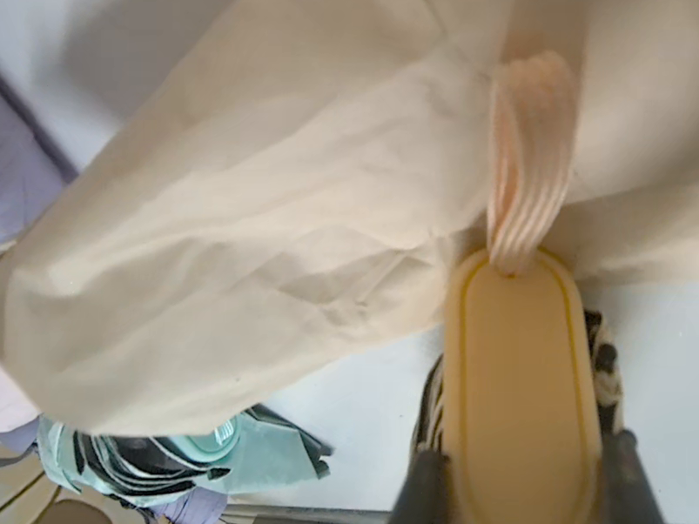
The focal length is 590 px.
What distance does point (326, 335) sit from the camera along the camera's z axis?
131 millimetres

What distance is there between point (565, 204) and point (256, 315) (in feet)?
0.218

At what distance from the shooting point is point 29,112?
187 mm

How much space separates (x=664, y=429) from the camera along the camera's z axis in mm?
164

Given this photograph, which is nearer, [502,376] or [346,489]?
[502,376]

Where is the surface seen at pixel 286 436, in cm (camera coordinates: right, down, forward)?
(-2.8, 8.4, 35.2)

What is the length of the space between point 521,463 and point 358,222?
4.5cm

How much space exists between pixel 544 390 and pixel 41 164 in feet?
0.539

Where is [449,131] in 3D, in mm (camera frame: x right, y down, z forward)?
(15, -18, 86)

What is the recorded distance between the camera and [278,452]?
356 millimetres

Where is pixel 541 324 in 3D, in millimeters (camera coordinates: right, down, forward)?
(31, 10, 93)

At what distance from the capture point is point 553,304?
0.309 feet

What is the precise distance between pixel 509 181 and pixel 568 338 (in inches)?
1.07

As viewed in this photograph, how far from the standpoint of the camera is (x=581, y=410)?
88 millimetres

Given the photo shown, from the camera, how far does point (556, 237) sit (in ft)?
0.327

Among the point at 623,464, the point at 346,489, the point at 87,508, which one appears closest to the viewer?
the point at 623,464

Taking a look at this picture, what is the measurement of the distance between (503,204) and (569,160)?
0.040 feet

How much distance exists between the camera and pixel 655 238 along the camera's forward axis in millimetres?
92

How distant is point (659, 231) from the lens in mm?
91

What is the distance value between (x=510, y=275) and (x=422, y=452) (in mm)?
29

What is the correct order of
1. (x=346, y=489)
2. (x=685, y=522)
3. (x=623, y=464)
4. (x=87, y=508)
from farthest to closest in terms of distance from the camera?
(x=87, y=508)
(x=346, y=489)
(x=685, y=522)
(x=623, y=464)

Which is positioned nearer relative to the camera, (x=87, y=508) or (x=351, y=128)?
(x=351, y=128)
